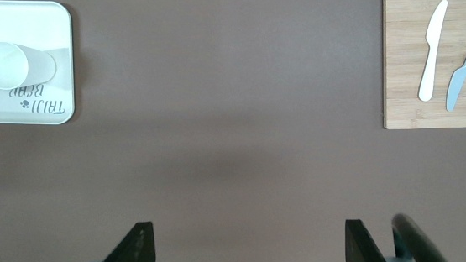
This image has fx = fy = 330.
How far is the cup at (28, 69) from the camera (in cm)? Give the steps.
True size ≈ 6.1 cm
Edges: (28, 47), (28, 85)
Size in pixels = 85 − 47 = 38 px
Distance = focal length × true size ÷ size in pixels = 330 × 6.1 ÷ 38 = 53.0 cm
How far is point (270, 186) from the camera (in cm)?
60.3
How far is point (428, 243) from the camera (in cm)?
10.5
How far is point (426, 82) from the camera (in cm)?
56.6
